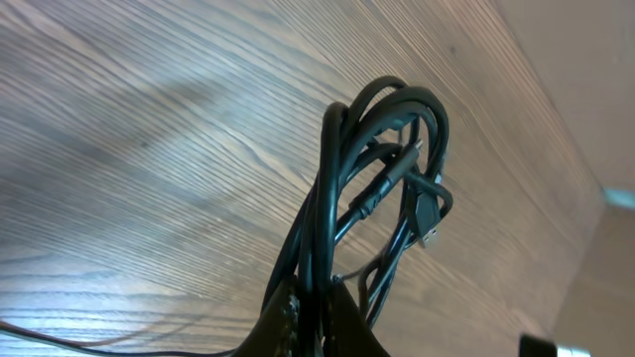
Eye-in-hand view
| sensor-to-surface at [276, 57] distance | 0.32m |
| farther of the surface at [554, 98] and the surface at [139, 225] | the surface at [554, 98] |
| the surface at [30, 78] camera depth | 0.23m |
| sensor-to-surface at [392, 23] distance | 0.39m |
